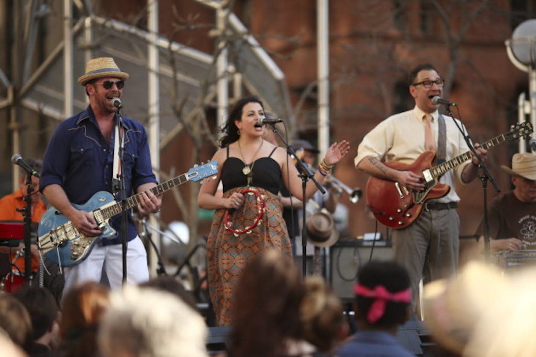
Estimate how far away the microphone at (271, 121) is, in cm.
1362.0
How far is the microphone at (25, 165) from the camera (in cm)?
1465.8
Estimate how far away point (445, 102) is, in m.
14.132
